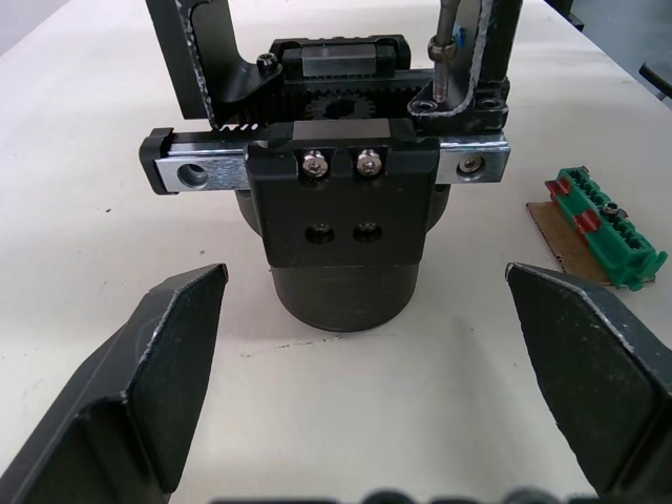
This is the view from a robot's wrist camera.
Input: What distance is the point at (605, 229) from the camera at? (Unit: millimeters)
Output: roughly 128 mm
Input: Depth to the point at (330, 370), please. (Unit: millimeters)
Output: roughly 116 mm
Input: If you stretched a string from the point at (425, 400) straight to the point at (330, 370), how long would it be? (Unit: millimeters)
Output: roughly 27 mm
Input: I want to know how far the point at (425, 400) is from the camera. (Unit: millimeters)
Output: roughly 108 mm
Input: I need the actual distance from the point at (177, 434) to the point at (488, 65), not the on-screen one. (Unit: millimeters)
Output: roughly 87 mm
